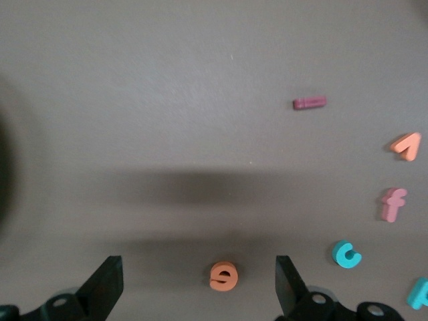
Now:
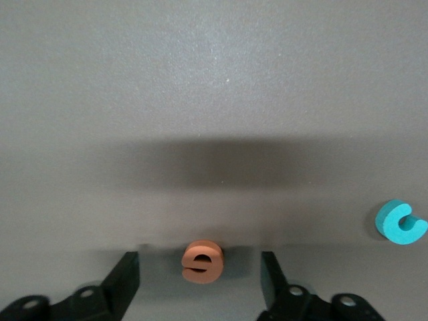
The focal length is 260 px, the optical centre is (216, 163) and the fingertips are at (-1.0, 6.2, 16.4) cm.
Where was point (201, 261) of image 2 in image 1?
[223, 275]
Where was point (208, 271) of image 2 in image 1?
[227, 282]
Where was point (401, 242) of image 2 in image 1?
[346, 267]
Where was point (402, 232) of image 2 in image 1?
[347, 260]
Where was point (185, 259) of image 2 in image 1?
[212, 274]
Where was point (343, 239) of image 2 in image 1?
[313, 264]
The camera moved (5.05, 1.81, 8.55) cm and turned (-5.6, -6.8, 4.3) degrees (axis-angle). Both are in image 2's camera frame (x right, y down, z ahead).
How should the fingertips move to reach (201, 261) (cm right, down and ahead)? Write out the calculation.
In image 1: (223, 275)
Lens distortion: small
With the camera's turn undone = (223, 275) rotated by (5.6, 6.8, -4.3) degrees = (261, 245)
Parallax in x = 261 − 201 = 60 px
Pixels from centre = 261 − 216 = 45 px
Depth = (focal length × move right − pixels from centre × move ahead) ÷ parallax = (260 × 5.05 − 45 × 8.55) ÷ 60 = (1313 − 384.75) ÷ 60 = 928.25 ÷ 60 = 15.5 cm
Right of the camera = (x − centre x) × depth ÷ focal length = (201 − 216) × 15.5 ÷ 260 = -0.9 cm
Down from the camera = (y − centre y) × depth ÷ focal length = (261 − 163) × 15.5 ÷ 260 = 5.8 cm
From the fingertips = (right, down, depth) − fingertips = (-0.9, 5.8, 15.5) − (-1.0, 6.2, 16.4) = (0.1, -0.4, -0.9) cm
Would the fingertips close on that exact spot? yes
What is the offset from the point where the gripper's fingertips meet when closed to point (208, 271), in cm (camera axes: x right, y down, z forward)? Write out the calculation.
In image 1: (227, 282)
Lens distortion: small
With the camera's turn undone = (227, 282) rotated by (5.6, 6.8, -4.3) degrees = (265, 252)
Parallax in x = 265 − 208 = 57 px
Pixels from centre = 265 − 216 = 49 px
Depth = (focal length × move right − pixels from centre × move ahead) ÷ parallax = (260 × 5.05 − 49 × 8.55) ÷ 57 = (1313 − 418.95) ÷ 57 = 894.05 ÷ 57 = 15.7 cm
Right of the camera = (x − centre x) × depth ÷ focal length = (208 − 216) × 15.7 ÷ 260 = -0.5 cm
Down from the camera = (y − centre y) × depth ÷ focal length = (271 − 163) × 15.7 ÷ 260 = 6.5 cm
From the fingertips = (right, down, depth) − fingertips = (-0.5, 6.5, 15.7) − (-1.0, 6.2, 16.4) = (0.5, 0.3, -0.7) cm
Would the fingertips close on that exact spot? yes
